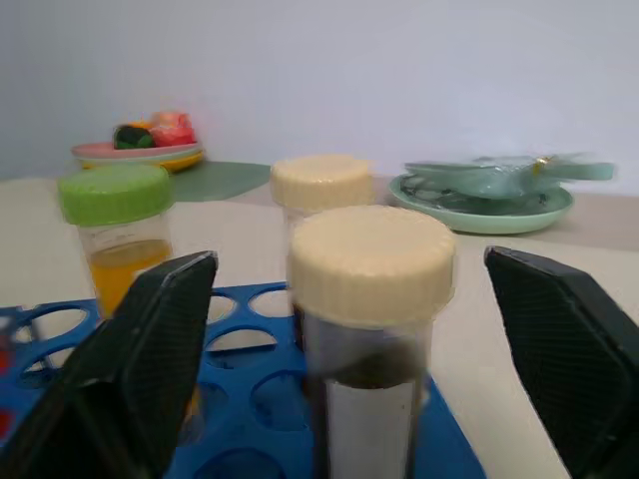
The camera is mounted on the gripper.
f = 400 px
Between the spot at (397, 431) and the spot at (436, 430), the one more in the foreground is the spot at (397, 431).
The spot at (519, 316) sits 0.084 m from the camera.
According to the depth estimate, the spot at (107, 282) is 0.125 m from the camera.
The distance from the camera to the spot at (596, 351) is 0.061 m.
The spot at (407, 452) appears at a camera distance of 0.081 m.
